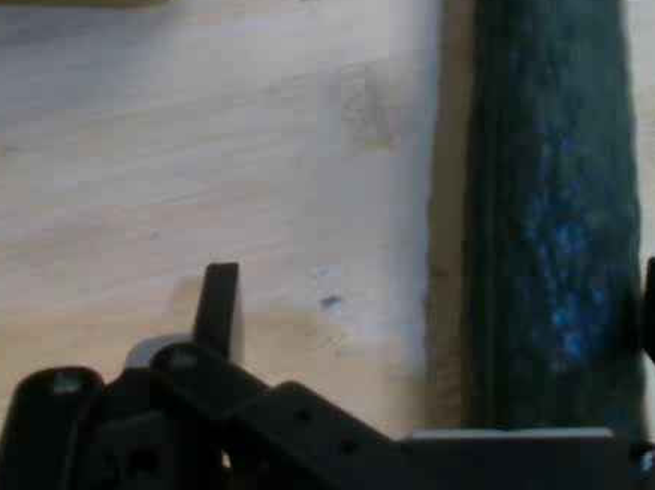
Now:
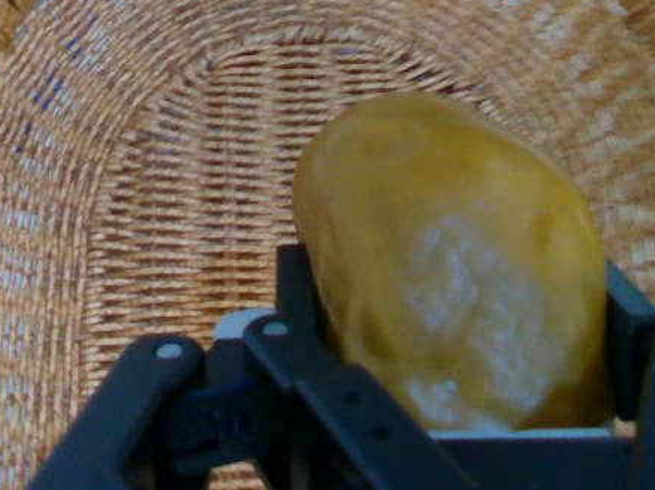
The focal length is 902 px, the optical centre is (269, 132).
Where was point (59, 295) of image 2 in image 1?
out of view
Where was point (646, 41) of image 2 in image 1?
out of view
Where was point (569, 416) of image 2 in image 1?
moved
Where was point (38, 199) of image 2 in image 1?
out of view
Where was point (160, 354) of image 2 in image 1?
on the gripper
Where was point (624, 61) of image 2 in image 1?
out of view
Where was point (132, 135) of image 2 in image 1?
out of view
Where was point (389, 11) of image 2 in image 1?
out of view
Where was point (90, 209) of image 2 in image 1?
out of view
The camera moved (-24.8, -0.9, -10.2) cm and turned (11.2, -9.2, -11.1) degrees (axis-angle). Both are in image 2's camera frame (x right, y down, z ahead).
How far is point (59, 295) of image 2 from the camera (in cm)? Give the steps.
Same point in image 1: out of view, so can't triangulate
Depth by eye ≈ 32.5 cm
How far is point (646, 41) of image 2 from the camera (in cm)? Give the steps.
Same point in image 1: out of view, so can't triangulate
Depth by eye ≈ 30.8 cm
